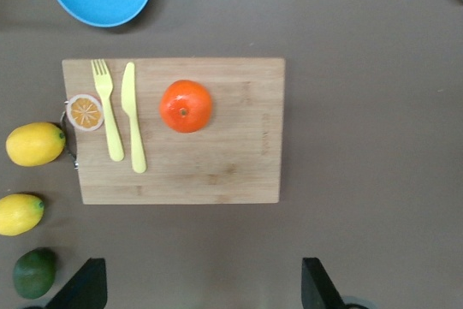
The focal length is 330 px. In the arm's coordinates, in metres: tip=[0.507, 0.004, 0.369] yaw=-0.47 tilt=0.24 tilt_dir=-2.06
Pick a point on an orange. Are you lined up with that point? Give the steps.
Orange: at (186, 102)
Spot straight below the gripper: (219, 102)
Gap right in the picture ≈ -0.044 m
Gap up in the picture ≈ 0.014 m
Picture right, in the arm's axes = (cos(yaw), sin(yaw)) = (cos(-0.47), sin(-0.47)) = (0.892, -0.453)
Picture up, in the arm's axes = (-sin(yaw), cos(yaw)) = (0.453, 0.892)
Move = gap right × picture right + gap up × picture up = -0.044 × (0.892, -0.453) + 0.014 × (0.453, 0.892) = (-0.033, 0.032) m
New position = tip + move = (0.507, 0.004) + (-0.033, 0.032) = (0.474, 0.036) m
Distance to move = √((-0.033)² + 0.032²) = 0.046 m
Lined up (within 0.02 m)? 0.046 ≥ 0.02, so no
